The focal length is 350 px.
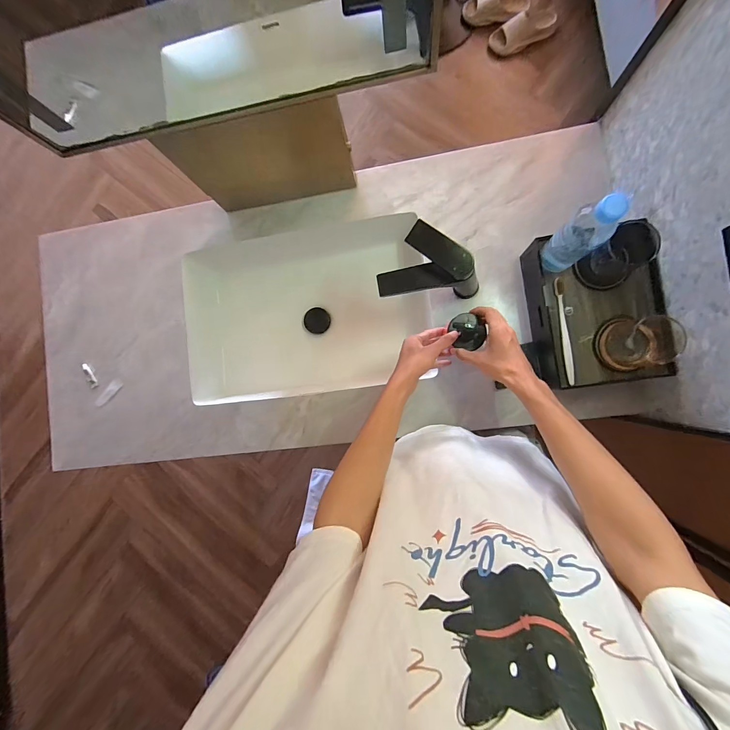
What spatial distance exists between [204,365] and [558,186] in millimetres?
851

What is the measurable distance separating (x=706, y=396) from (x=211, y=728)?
69.7 centimetres

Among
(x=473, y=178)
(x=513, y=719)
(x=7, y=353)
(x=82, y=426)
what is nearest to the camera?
(x=513, y=719)

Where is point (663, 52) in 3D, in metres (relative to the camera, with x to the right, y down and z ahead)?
(0.449, -0.469, 0.526)

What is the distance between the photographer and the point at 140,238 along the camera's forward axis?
82.3 centimetres

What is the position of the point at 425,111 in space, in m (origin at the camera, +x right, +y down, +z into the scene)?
(0.272, -1.147, 1.582)

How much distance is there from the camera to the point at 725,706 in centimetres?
22.9

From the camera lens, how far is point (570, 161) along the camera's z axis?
0.709 m

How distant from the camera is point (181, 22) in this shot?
81.1cm

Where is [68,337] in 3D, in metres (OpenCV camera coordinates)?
(-0.692, -0.065, 0.818)

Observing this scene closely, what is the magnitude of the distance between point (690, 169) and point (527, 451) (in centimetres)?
48.2

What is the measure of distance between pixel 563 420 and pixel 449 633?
308 millimetres

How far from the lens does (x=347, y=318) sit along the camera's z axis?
2.908 ft

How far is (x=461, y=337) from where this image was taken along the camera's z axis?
62.5 cm

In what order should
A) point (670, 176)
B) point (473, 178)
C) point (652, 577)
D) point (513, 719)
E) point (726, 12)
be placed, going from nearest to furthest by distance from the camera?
point (513, 719) → point (652, 577) → point (726, 12) → point (670, 176) → point (473, 178)

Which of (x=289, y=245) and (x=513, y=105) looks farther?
(x=513, y=105)

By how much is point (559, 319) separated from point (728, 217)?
0.231 meters

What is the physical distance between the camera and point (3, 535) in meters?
1.853

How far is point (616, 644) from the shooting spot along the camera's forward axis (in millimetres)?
251

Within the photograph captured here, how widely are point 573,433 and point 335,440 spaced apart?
45.4 cm

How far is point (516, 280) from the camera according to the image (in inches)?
27.36

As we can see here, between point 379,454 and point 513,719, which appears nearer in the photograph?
point 513,719

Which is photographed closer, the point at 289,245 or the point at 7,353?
the point at 289,245
